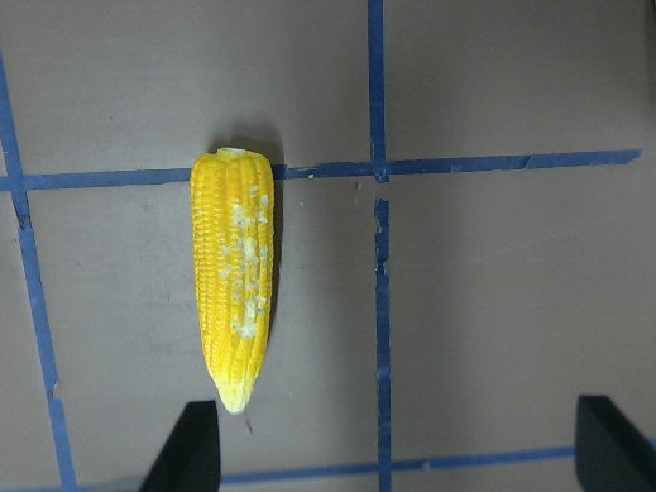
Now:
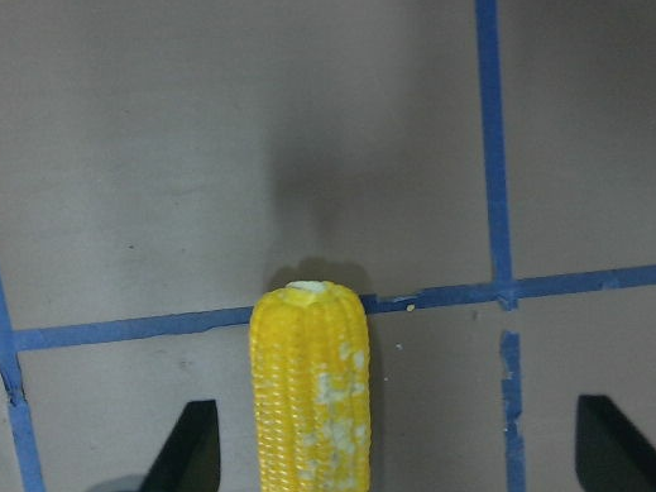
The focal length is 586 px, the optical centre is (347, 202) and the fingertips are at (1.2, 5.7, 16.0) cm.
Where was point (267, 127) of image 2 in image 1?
[212, 35]
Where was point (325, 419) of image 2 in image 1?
[237, 238]
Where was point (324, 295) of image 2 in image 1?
[242, 155]
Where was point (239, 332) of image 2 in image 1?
[186, 184]
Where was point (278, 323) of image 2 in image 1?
[208, 170]
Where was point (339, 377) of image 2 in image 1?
[248, 209]
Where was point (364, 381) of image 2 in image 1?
[268, 218]
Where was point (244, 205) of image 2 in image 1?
[193, 93]
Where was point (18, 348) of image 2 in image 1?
[27, 188]
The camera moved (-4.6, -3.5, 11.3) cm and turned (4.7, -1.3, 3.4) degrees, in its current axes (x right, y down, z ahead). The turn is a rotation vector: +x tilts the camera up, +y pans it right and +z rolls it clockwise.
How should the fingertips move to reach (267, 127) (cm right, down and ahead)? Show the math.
In image 1: (212, 35)
Lens distortion: small
With the camera's turn undone = (212, 35) rotated by (-4.7, 1.3, -3.4) degrees = (220, 94)
Shift in x = 220 − 267 = -47 px
Pixels from centre = 220 − 347 = -127 px
Depth = (focal length × move right − pixels from centre × move ahead) ÷ shift = (586 × (-4.6) − (-127) × 11.3) ÷ (-47) = (-2695.6 − (-1435.1)) ÷ (-47) = -1260.5 ÷ (-47) = 26.8 cm
Right of the camera = (x − centre x) × depth ÷ focal length = (267 − 347) × 26.8 ÷ 586 = -3.7 cm
Down from the camera = (y − centre y) × depth ÷ focal length = (127 − 202) × 26.8 ÷ 586 = -3.4 cm
From the fingertips = (right, down, depth) − fingertips = (-3.7, -3.4, 26.8) − (1.2, 5.7, 16.0) = (-4.9, -9.1, 10.8) cm
Between the fingers? no
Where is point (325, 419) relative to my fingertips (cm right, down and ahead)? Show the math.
In image 1: (237, 238)
Lens distortion: small
With the camera's turn undone = (237, 238) rotated by (-4.7, 1.3, -3.4) degrees = (254, 292)
Shift in y = 292 − 419 = -127 px
Pixels from centre = 292 − 202 = 90 px
Depth = (focal length × move down − pixels from centre × move ahead) ÷ shift = (586 × (-3.5) − 90 × 11.3) ÷ (-127) = (-2051 − 1017) ÷ (-127) = -3068 ÷ (-127) = 24.2 cm
Right of the camera = (x − centre x) × depth ÷ focal length = (325 − 347) × 24.2 ÷ 586 = -0.9 cm
Down from the camera = (y − centre y) × depth ÷ focal length = (419 − 202) × 24.2 ÷ 586 = 9.0 cm
From the fingertips = (right, down, depth) − fingertips = (-0.9, 9.0, 24.2) − (1.2, 5.7, 16.0) = (-2.1, 3.3, 8.2) cm
Between the fingers? no
